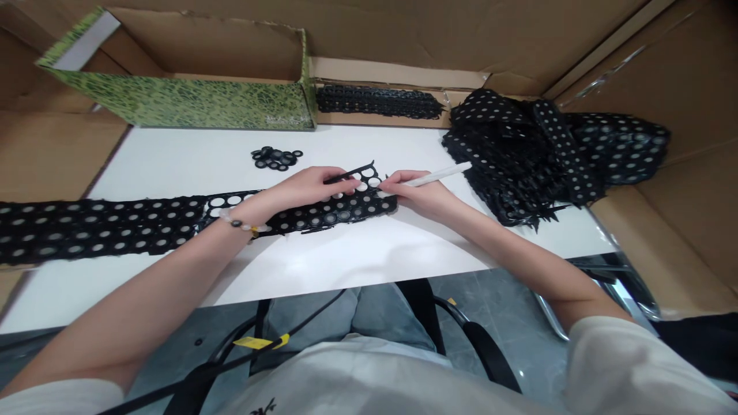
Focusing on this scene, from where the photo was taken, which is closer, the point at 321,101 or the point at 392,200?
the point at 392,200

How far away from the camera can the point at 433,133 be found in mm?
432

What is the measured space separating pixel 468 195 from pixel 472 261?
0.16 meters

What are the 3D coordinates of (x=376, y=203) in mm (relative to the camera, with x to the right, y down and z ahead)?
(2, -4, 290)

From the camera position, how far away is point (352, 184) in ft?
0.85

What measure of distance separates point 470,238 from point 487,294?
1.03m

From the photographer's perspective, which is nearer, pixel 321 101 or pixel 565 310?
pixel 565 310

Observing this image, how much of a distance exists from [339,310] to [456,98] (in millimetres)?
718

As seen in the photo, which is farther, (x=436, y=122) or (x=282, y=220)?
(x=436, y=122)

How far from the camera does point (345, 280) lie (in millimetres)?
257

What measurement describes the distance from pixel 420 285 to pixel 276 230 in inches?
18.56

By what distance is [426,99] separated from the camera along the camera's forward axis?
465 mm

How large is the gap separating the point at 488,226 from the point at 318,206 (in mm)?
251

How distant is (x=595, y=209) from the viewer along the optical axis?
0.37 m

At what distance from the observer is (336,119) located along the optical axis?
398mm

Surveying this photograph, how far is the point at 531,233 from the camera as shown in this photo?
341 millimetres

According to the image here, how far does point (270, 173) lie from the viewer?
323mm

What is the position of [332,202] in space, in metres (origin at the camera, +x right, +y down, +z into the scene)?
(-0.069, -0.005, 0.300)

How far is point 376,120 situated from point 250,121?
0.815 feet

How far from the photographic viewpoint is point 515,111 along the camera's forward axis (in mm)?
357

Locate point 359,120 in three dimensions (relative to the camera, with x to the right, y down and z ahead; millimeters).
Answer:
(-35, -248, 411)
